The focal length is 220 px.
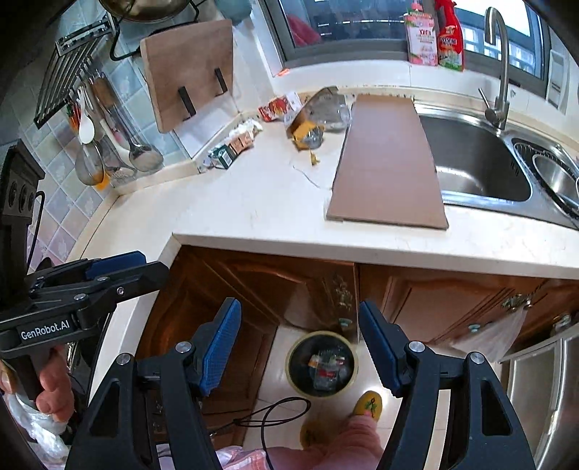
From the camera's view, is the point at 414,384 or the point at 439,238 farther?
the point at 439,238

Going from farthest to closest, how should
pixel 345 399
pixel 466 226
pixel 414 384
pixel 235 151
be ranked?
pixel 345 399
pixel 235 151
pixel 466 226
pixel 414 384

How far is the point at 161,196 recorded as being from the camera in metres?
0.544

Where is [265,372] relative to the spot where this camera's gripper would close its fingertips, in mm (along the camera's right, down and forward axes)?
(-154, 569, 853)

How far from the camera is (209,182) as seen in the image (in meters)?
0.493

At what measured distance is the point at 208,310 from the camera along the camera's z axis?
1.931ft

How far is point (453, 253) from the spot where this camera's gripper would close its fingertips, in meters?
0.240

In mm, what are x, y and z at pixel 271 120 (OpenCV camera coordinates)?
(-78, -396, 614)

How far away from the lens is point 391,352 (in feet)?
0.245

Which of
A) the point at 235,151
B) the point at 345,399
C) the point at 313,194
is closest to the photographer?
the point at 313,194

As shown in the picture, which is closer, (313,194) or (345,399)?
(313,194)

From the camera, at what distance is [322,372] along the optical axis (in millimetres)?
832

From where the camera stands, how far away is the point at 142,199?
0.586 metres

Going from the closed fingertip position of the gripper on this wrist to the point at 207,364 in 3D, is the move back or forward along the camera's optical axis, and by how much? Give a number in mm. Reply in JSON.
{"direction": "back", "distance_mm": 60}

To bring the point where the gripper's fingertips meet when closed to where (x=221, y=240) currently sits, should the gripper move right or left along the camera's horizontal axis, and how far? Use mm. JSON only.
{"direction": "left", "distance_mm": 135}

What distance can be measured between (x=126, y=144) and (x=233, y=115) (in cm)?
35.1

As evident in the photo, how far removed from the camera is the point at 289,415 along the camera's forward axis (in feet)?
2.720

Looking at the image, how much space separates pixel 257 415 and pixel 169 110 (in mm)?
1212

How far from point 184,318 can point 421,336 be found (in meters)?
0.778

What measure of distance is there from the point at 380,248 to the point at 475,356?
0.751ft

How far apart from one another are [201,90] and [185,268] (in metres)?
0.453

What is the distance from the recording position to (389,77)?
1.675 feet

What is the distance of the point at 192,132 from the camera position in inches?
19.13

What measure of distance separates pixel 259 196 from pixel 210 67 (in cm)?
40.3

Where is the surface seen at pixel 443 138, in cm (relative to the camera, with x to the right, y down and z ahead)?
(44.9, -33.8, 51.7)

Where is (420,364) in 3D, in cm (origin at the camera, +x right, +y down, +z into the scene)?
(4.4, 4.1, 6.3)

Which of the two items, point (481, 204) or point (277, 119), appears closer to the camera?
point (481, 204)
